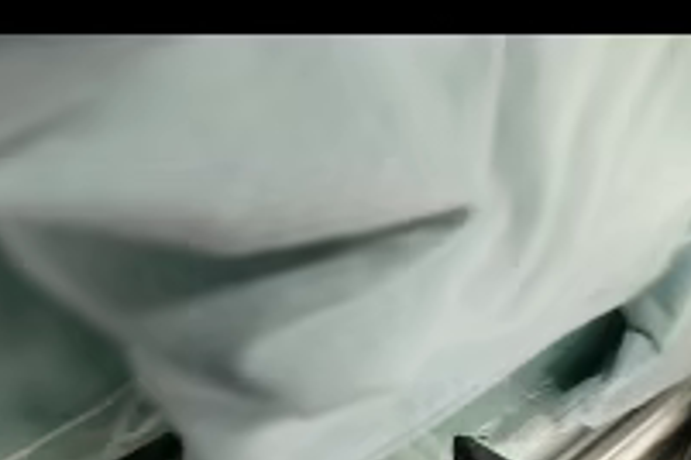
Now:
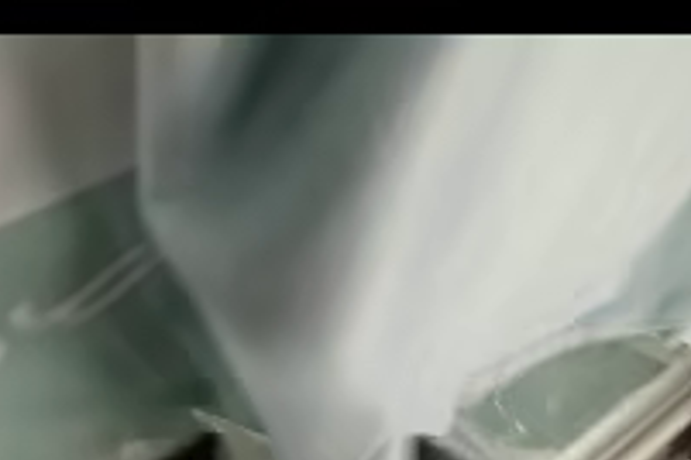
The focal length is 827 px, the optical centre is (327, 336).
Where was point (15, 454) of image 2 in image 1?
out of view
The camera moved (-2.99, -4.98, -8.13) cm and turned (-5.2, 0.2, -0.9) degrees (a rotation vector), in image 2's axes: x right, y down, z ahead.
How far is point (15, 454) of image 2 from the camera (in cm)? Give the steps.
Match in image 1: out of view, so can't triangulate
Depth: about 14.8 cm
